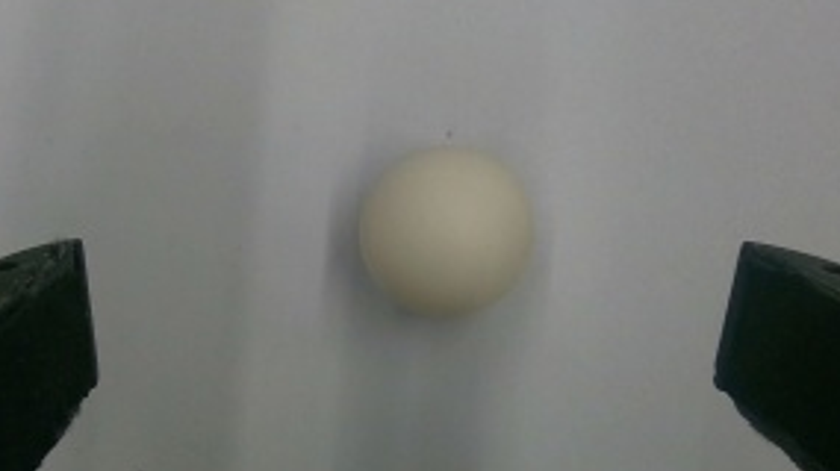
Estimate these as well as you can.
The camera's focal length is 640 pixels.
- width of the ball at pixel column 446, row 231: 3.9 centimetres
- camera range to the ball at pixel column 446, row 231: 13.6 centimetres
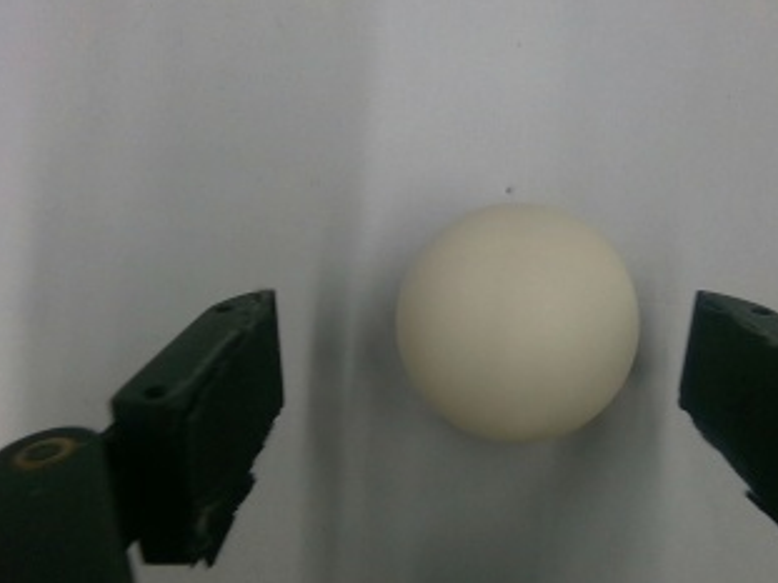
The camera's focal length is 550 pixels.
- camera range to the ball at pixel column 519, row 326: 7.8 centimetres
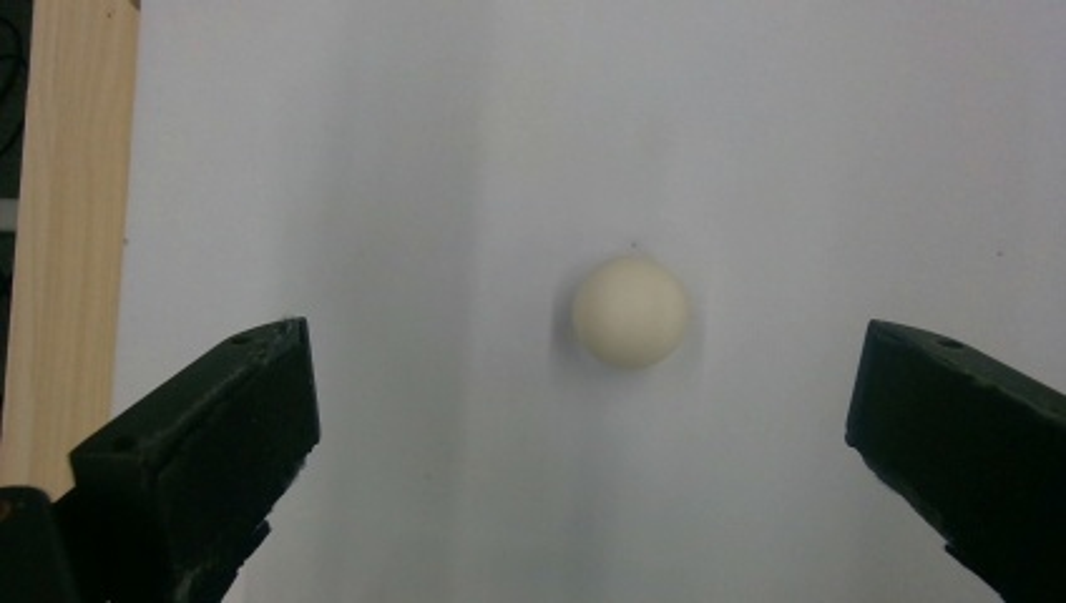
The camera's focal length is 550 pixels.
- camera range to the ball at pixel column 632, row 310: 17.8 centimetres
